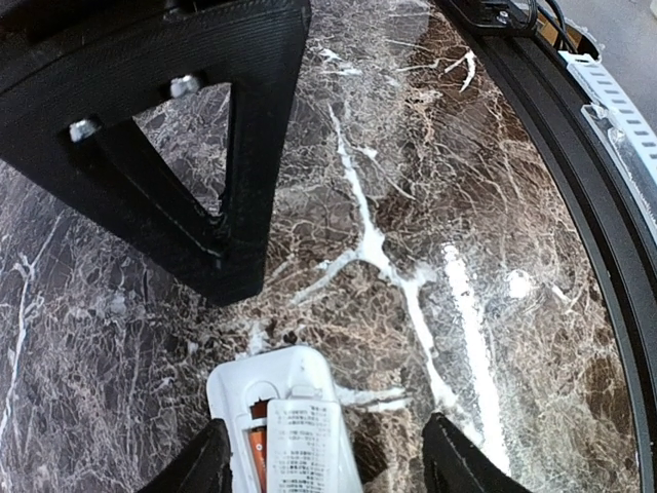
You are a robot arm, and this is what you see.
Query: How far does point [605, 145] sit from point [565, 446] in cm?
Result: 18cm.
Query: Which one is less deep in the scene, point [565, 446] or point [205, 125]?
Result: Point [565, 446].
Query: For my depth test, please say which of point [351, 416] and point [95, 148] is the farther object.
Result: Point [351, 416].
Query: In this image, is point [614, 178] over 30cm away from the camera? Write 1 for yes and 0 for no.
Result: 0
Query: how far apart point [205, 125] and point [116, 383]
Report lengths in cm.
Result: 16cm.
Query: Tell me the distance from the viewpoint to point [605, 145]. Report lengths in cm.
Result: 17cm.
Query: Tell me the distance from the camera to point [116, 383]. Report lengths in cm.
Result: 14cm.
